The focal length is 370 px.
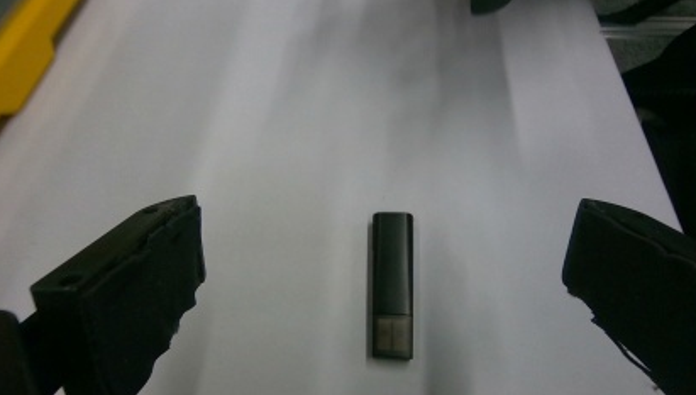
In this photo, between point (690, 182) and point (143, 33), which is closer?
point (690, 182)

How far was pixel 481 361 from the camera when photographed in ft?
0.47

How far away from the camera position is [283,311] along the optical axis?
0.16m

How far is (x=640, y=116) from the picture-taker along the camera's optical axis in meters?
0.22

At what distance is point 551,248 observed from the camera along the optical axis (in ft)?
0.54

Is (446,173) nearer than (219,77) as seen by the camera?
Yes

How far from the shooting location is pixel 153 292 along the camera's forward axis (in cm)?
7.0

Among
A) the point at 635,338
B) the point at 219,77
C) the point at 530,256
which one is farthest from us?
the point at 219,77

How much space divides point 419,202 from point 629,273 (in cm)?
11.5

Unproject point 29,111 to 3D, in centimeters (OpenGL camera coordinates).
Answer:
(-19.6, 5.3, -22.5)

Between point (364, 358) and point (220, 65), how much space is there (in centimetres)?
19.3

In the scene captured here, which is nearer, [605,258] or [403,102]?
[605,258]

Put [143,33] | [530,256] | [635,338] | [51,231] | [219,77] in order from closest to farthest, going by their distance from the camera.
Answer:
[635,338], [530,256], [51,231], [219,77], [143,33]

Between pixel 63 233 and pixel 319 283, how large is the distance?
13.2cm

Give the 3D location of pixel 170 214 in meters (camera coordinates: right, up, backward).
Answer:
(-0.038, -0.004, -0.078)

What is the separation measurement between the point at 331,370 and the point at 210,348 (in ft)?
0.17

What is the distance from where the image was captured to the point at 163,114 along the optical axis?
21.7 centimetres

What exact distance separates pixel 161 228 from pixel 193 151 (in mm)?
141

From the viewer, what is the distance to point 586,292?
76 mm

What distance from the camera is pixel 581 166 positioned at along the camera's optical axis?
0.602 ft

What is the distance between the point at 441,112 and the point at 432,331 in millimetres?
117

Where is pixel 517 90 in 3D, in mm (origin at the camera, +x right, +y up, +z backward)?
(97, 61, -209)

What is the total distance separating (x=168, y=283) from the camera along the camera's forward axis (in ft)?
0.24
